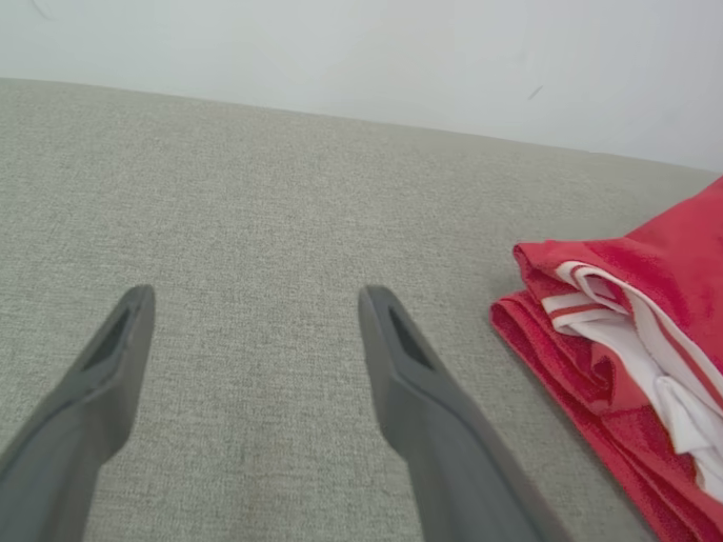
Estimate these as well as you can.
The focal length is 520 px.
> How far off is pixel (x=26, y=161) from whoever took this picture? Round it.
27 cm
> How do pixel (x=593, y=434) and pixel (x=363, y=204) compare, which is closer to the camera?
Pixel (x=593, y=434)
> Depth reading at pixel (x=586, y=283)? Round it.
23 cm
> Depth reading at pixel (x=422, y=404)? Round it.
8 cm
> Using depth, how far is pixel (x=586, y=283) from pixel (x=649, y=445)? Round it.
6 cm
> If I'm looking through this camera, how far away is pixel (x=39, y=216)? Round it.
24 cm
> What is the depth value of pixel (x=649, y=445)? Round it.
22 cm
